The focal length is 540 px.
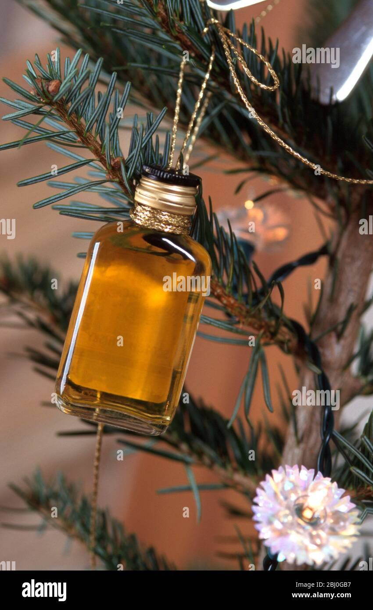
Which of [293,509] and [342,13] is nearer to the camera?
[293,509]

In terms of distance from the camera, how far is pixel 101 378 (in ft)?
0.75

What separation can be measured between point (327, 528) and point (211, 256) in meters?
0.13

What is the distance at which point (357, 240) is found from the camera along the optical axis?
315 mm

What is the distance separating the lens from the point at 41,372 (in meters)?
0.35

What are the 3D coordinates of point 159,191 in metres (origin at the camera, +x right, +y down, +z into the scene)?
(-0.01, -0.05, 0.22)

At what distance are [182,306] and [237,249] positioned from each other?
0.06 meters

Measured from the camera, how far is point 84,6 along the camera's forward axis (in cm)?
24

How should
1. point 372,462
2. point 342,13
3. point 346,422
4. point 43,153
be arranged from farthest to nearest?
point 43,153 > point 346,422 > point 342,13 > point 372,462

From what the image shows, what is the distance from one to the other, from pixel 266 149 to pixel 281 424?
42 centimetres

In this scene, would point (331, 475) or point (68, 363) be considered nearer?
point (68, 363)

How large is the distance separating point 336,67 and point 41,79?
14 centimetres

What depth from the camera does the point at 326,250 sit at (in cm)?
32

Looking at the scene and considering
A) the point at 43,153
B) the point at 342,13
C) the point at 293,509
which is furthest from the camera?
the point at 43,153

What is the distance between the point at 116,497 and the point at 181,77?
90cm

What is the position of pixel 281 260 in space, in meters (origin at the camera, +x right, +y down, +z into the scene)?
(0.14, -0.07, 0.82)

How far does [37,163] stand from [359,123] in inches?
24.3

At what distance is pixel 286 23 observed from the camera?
781 mm

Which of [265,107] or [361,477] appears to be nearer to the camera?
[361,477]

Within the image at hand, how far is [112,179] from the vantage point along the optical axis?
0.77 feet

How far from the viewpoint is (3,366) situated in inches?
33.1

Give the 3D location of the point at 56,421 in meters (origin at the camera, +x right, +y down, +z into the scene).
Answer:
(-0.21, 0.19, 0.89)

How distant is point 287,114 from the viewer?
0.87 ft
